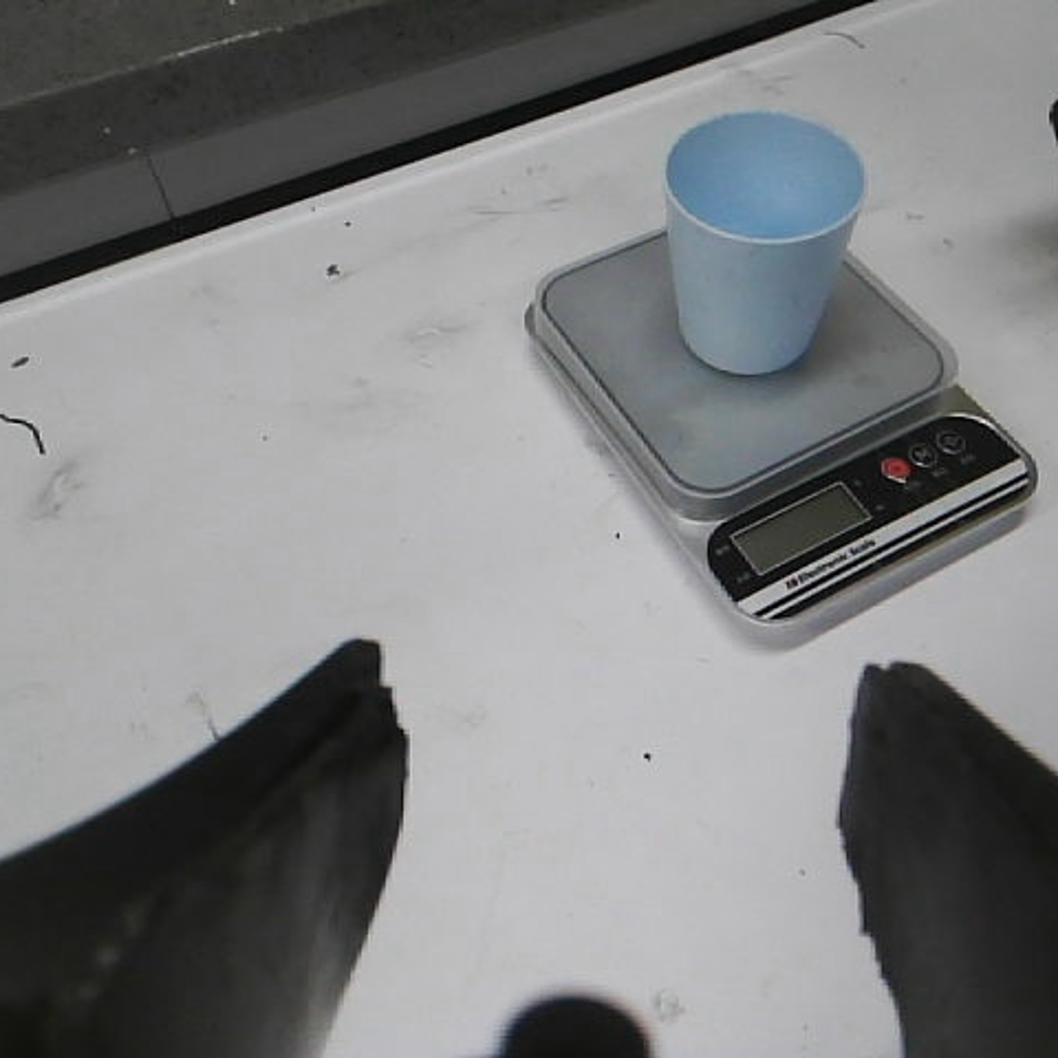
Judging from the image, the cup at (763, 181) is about 4 inches long.
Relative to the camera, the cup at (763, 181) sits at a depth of 17 inches.
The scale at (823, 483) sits 17 inches from the camera.
